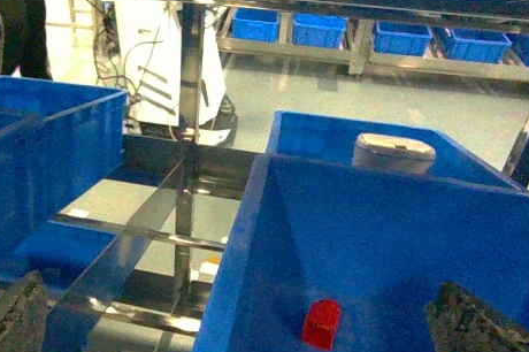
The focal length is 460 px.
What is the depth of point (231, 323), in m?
0.254
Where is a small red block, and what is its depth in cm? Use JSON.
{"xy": [323, 316], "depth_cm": 49.2}
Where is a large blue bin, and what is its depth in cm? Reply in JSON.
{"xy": [311, 136], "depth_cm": 93.8}
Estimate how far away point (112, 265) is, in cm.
59.6
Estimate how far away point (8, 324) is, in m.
0.079
